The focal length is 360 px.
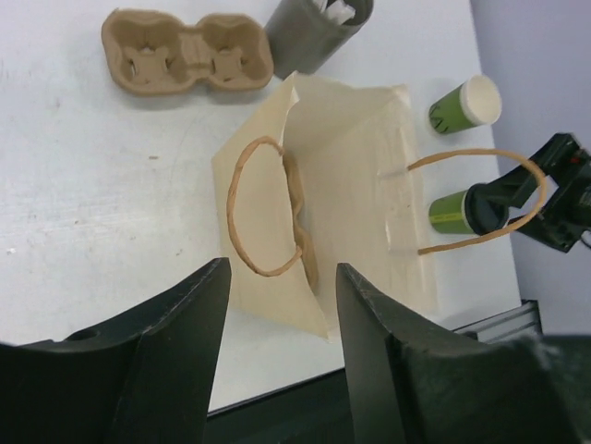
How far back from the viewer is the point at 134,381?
63mm

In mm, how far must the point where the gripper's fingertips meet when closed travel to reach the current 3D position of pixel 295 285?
162

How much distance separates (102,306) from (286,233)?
10.84 inches

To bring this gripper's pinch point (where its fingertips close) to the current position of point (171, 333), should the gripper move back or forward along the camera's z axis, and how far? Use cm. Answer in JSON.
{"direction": "back", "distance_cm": 6.9}

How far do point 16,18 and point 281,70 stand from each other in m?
0.338

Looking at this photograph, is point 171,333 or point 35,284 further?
point 35,284

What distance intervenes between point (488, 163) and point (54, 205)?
2.605 feet

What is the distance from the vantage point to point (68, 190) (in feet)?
1.428

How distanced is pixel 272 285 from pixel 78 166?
0.957 ft

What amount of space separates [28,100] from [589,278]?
3.172ft

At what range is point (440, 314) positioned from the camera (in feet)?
2.208

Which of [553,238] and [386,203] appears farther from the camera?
[553,238]

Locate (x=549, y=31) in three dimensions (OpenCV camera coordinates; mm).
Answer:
(505, -382, 707)

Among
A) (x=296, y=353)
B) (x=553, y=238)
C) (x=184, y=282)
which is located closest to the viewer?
(x=184, y=282)

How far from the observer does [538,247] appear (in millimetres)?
778

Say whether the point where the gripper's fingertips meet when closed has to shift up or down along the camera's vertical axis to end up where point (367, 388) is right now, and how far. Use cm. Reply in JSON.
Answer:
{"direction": "down", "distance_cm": 1.9}

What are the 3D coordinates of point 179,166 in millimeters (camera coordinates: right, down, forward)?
(-156, -81, 495)

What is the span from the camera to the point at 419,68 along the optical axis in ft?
2.344

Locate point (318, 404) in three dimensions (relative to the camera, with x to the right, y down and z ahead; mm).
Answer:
(37, 271, 549)

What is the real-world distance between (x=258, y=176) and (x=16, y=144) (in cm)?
29.9

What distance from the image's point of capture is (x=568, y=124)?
0.698m

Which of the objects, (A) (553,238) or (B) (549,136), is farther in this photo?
(B) (549,136)

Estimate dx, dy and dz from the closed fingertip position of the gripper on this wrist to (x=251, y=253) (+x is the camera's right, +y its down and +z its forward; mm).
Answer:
(-39, 12, 236)

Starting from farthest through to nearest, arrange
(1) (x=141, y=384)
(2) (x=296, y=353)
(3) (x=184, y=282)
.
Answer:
(2) (x=296, y=353) → (3) (x=184, y=282) → (1) (x=141, y=384)

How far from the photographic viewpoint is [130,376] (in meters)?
0.061

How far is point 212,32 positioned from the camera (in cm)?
49.1

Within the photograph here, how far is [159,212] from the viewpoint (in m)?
0.478
